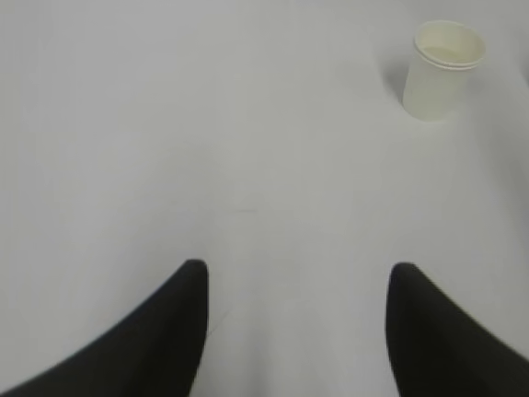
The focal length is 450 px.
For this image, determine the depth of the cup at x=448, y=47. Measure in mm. 465 millimetres or so.
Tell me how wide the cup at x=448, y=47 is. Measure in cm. About 5.5 centimetres.
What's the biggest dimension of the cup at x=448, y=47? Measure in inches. Roughly 3.9 inches.
